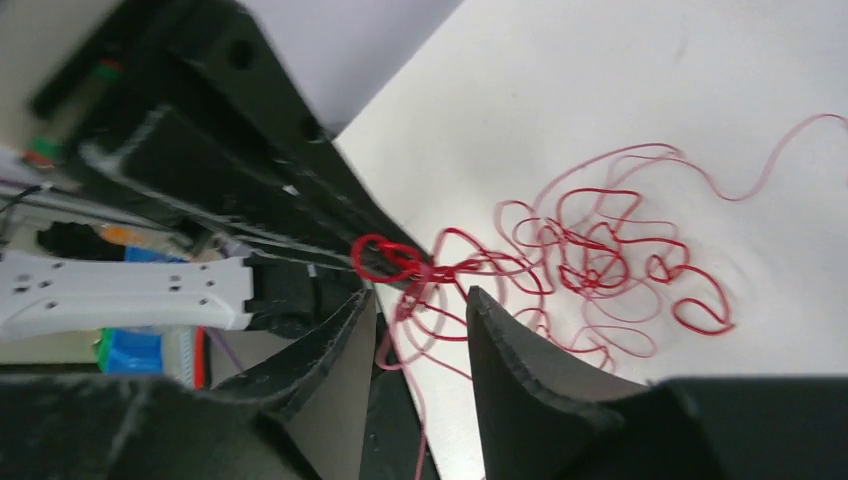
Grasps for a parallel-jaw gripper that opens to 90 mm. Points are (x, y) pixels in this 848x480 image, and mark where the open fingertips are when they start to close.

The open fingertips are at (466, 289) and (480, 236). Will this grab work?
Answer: Yes

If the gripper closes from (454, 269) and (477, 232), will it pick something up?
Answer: No

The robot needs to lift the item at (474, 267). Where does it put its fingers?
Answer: [[467, 281], [492, 243]]

